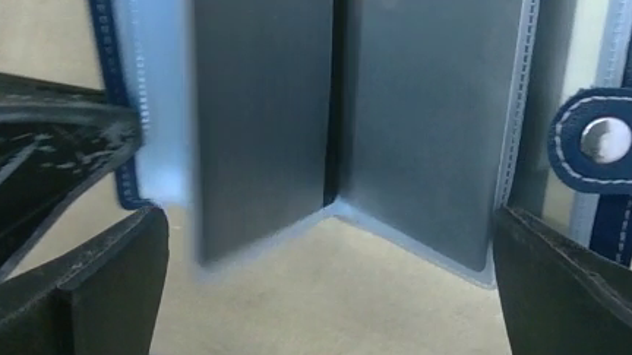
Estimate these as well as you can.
Looking down the gripper's axis, the fingertips are behind the card holder near (381, 138) by 0.027 m.
Lining my fingers up with the card holder near (381, 138) takes a sideways move of 0.014 m right.
